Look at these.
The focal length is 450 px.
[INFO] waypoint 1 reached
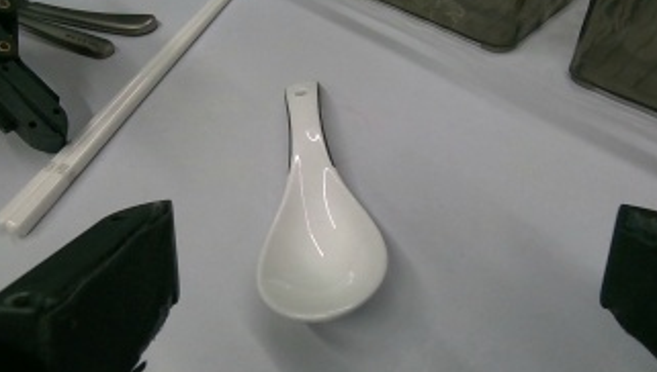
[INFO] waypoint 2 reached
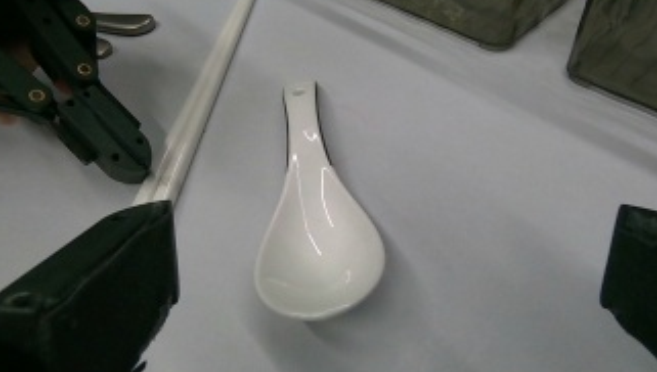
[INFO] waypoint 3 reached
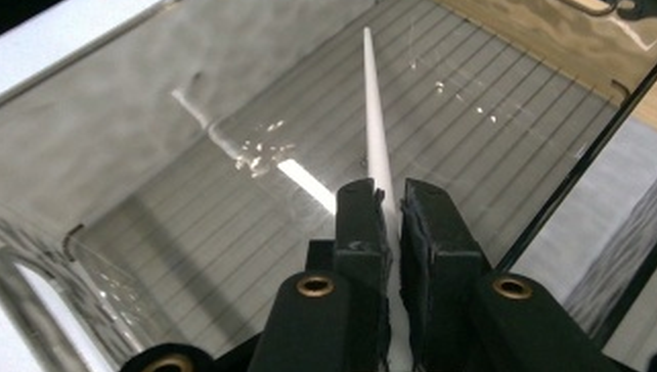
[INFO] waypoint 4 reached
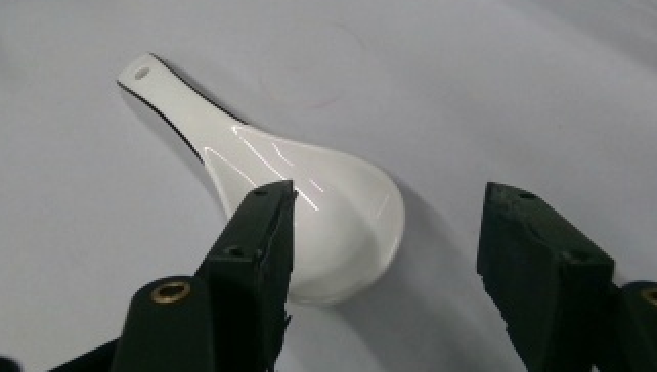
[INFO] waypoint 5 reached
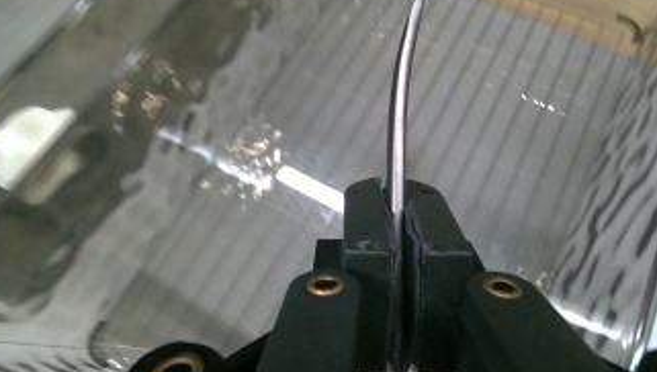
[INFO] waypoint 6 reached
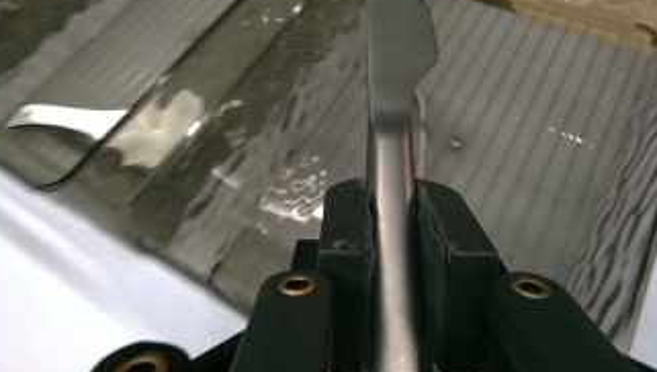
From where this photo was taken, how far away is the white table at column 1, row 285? 23.2 cm
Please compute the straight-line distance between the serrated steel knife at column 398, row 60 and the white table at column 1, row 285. 22.7 cm
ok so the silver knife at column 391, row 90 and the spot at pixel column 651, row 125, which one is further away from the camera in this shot the spot at pixel column 651, row 125
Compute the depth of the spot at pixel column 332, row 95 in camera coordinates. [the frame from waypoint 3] 23.8 cm
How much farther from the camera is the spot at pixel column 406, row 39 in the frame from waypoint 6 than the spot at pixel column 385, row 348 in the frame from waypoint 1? 2.3 cm
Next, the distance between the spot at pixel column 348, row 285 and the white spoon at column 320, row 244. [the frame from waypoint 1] 2.1 cm
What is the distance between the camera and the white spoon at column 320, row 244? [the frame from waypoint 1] 16.7 cm
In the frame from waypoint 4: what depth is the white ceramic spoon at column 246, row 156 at 13.4 cm
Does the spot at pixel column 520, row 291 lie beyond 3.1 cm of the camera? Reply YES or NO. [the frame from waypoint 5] YES
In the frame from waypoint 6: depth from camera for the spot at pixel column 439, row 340 7.6 cm
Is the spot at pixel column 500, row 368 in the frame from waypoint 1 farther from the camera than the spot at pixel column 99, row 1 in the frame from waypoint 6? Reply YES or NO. NO
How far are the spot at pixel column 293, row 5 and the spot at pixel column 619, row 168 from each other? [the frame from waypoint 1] 20.7 cm
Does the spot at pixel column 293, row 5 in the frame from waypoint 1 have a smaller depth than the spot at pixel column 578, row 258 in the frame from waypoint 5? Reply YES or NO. NO
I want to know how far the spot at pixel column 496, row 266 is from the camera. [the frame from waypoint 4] 8.7 cm
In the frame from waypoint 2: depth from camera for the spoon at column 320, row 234 16.2 cm
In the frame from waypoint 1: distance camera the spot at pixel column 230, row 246 17.2 cm
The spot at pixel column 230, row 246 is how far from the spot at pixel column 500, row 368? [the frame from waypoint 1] 10.3 cm
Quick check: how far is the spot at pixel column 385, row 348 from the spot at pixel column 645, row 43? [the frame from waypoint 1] 15.3 cm
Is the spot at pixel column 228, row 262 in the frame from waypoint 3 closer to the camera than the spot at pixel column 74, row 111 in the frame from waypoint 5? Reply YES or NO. NO
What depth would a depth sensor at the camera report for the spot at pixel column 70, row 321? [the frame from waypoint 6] 21.7 cm
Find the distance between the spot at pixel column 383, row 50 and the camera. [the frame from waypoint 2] 23.6 cm
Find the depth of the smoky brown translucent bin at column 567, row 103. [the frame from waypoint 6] 23.9 cm
